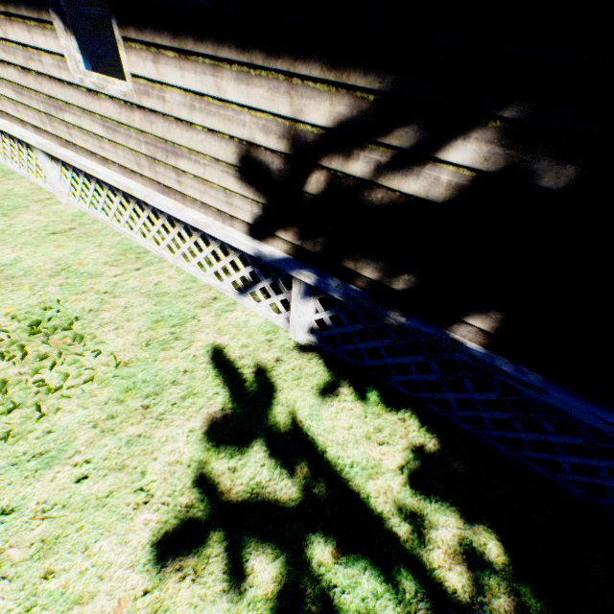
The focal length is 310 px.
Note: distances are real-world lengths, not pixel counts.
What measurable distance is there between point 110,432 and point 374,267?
258 cm

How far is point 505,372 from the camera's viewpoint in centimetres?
208

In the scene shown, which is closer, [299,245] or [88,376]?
[299,245]

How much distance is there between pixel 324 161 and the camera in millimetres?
2121

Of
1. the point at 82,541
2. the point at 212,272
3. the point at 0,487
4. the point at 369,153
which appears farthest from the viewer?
the point at 212,272

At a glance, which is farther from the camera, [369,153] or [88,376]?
[88,376]

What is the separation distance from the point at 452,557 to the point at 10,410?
12.1 feet

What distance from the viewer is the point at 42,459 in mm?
2400

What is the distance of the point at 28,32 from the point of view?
10.6 ft

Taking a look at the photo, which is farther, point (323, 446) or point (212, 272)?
point (212, 272)

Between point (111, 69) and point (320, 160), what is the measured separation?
17.0 feet

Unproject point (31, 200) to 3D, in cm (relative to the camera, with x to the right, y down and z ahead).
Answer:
(-468, -180, 521)

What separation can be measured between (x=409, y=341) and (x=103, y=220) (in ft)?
16.3

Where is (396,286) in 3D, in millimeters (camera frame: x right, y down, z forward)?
(682, -157, 2334)

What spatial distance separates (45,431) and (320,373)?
2433 millimetres

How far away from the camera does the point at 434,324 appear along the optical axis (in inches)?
91.6

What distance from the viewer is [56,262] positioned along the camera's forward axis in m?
4.12

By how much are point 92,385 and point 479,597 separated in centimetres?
348

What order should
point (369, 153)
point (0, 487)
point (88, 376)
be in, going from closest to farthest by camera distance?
point (369, 153) → point (0, 487) → point (88, 376)

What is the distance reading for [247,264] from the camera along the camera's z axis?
4.47 metres

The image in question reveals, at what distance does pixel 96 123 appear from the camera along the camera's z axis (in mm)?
3434

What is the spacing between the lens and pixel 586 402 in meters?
1.94

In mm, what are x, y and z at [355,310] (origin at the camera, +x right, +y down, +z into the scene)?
(450, 31, 2850)
